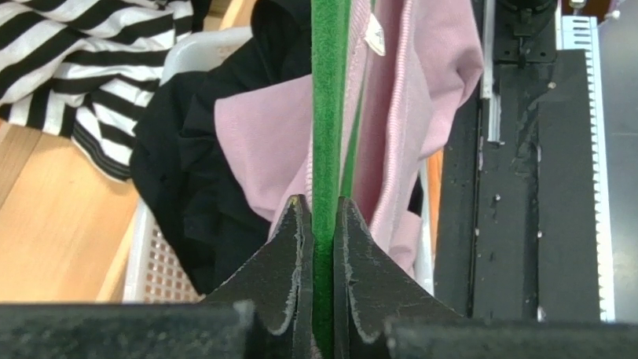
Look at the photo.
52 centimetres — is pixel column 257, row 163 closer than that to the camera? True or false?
true

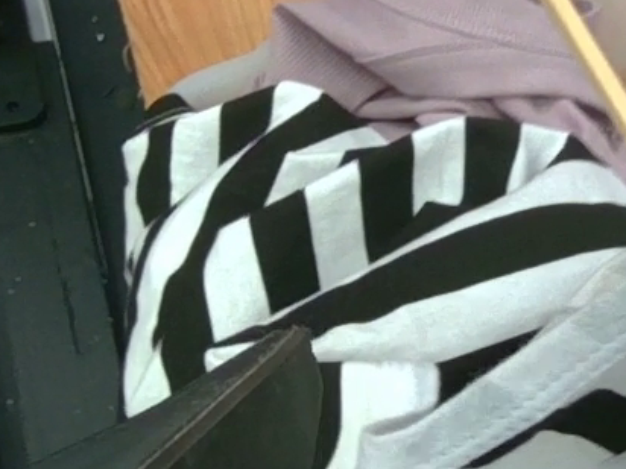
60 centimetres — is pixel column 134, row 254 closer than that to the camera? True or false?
true

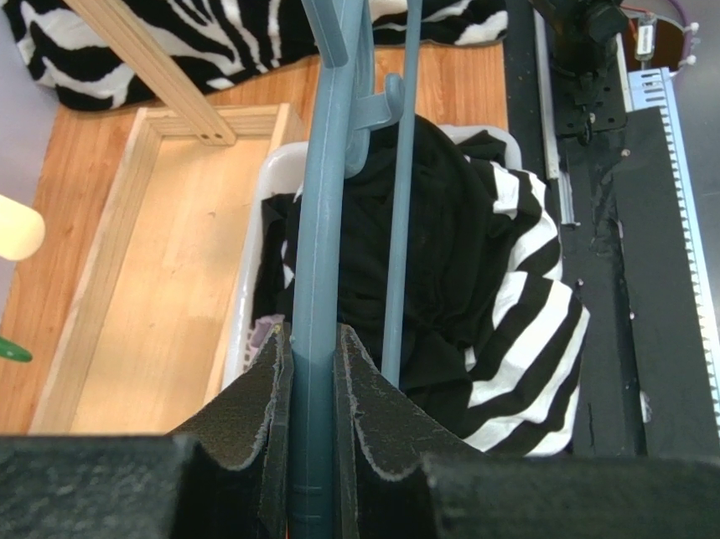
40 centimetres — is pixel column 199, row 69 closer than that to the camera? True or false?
false

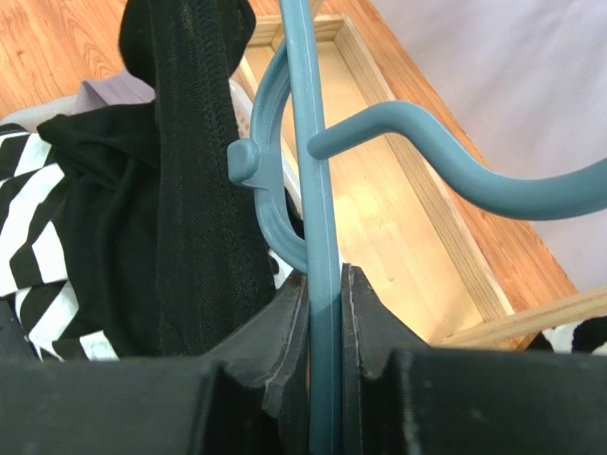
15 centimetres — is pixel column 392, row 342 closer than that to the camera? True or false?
true

